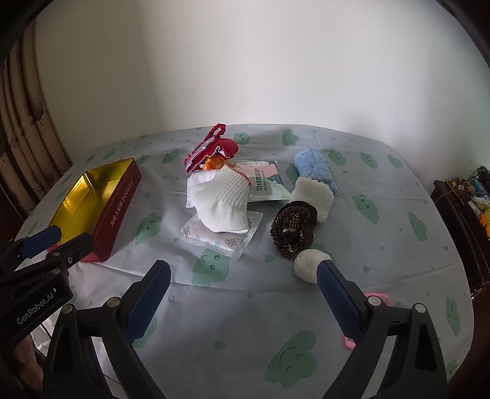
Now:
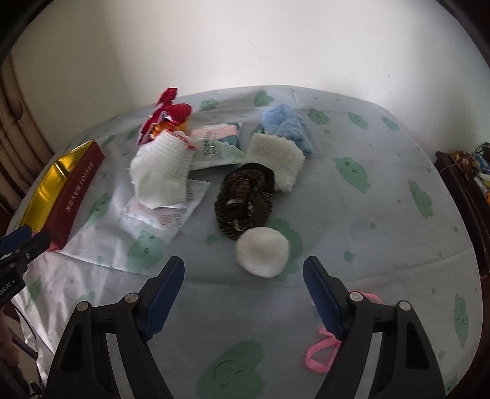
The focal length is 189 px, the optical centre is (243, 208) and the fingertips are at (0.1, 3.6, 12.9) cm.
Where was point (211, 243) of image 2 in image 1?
[269, 261]
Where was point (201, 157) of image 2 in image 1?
[254, 191]
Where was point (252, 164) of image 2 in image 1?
[299, 202]
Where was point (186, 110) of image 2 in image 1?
[235, 147]
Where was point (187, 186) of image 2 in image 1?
[247, 215]
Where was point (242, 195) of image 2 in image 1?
[293, 226]
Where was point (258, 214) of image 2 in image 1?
[306, 240]
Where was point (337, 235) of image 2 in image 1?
[357, 254]
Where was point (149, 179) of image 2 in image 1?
[218, 208]
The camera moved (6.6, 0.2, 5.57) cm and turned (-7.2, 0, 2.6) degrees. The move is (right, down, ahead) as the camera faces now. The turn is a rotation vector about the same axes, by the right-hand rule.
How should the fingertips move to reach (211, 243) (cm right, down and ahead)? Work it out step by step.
In image 1: (269, 261)
Lens distortion: small
With the camera's turn undone = (269, 261) rotated by (7.2, 0, -2.6) degrees = (270, 235)
Disparity in x = 270 − 211 = 59 px
Pixels from centre = 270 − 243 = 27 px
Depth = (focal length × move right − pixels from centre × move ahead) / disparity = (189 × 6.6 − 27 × 5.57) / 59 = (1247.4 − 150.39) / 59 = 1097.01 / 59 = 18.6 cm
Right of the camera = (x − centre x) × depth / focal length = (211 − 243) × 18.6 / 189 = -3.1 cm
Down from the camera = (y − centre y) × depth / focal length = (243 − 208) × 18.6 / 189 = 3.4 cm
From the fingertips = (right, down, depth) − fingertips = (-3.1, 3.4, 18.6) − (0.1, 3.6, 12.9) = (-3.2, -0.2, 5.7) cm
Is that point where the fingertips would close? no
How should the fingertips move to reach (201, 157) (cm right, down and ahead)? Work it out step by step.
In image 1: (254, 191)
Lens distortion: small
With the camera's turn undone = (254, 191) rotated by (7.2, 0, -2.6) degrees = (253, 166)
Disparity in x = 253 − 201 = 52 px
Pixels from centre = 253 − 243 = 10 px
Depth = (focal length × move right − pixels from centre × move ahead) / disparity = (189 × 6.6 − 10 × 5.57) / 52 = (1247.4 − 55.7) / 52 = 1191.7 / 52 = 22.9 cm
Right of the camera ≈ -5.3 cm
Down from the camera ≈ -6.4 cm
From the fingertips = (right, down, depth) − fingertips = (-5.3, -6.4, 22.9) − (0.1, 3.6, 12.9) = (-5.4, -10.0, 10.0) cm
Is that point where the fingertips would close? no
